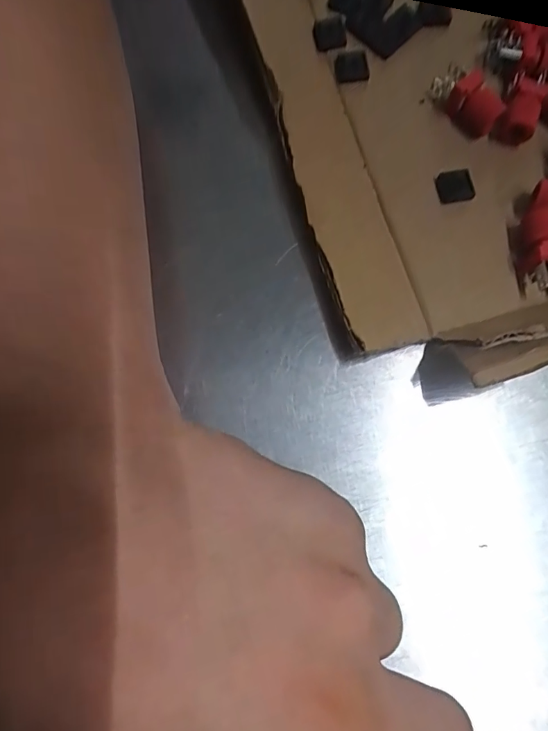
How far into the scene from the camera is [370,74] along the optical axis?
215 millimetres

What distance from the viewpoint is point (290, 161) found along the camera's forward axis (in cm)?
19.5

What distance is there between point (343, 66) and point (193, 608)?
227 millimetres

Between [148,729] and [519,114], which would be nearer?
[148,729]

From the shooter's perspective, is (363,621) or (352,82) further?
(352,82)

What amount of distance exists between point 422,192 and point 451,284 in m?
0.04

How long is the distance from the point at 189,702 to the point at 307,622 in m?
0.03

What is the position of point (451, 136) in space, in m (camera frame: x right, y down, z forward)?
(0.080, -0.103, 0.210)

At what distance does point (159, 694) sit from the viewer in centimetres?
8.6

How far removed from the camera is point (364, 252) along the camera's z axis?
285mm

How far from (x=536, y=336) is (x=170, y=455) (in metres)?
0.13

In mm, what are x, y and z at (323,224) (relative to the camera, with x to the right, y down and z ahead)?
(28, -80, 265)

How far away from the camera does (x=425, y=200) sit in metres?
0.20

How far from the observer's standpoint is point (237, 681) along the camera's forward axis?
88 mm

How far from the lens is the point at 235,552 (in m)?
0.10

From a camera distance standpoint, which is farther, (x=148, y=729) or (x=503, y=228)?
(x=503, y=228)

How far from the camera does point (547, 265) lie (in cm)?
18.8

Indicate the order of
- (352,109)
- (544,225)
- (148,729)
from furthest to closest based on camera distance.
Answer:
(352,109)
(544,225)
(148,729)

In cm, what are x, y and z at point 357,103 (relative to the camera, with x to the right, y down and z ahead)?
(3.8, -11.9, 21.2)

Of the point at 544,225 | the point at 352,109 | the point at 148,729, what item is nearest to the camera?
the point at 148,729

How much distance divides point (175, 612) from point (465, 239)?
0.597 feet

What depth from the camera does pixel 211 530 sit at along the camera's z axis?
3.93 inches
